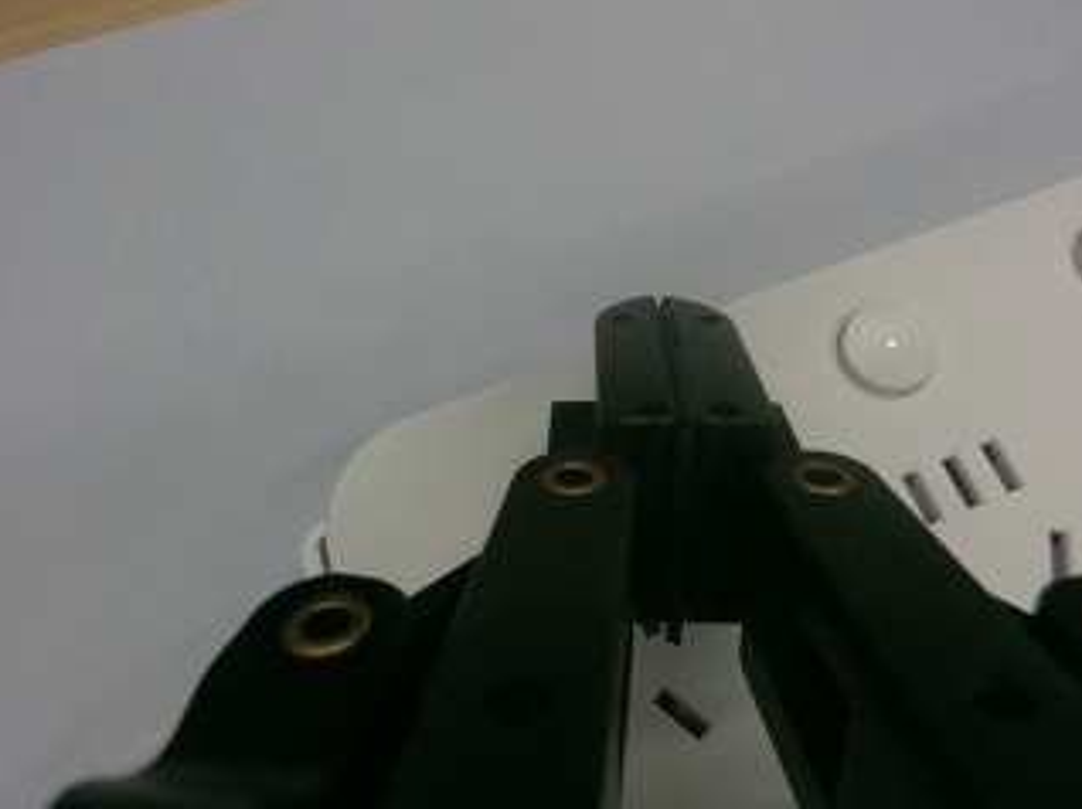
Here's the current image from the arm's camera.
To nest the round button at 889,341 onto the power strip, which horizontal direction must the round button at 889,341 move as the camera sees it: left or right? right
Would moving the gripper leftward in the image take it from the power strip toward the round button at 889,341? yes
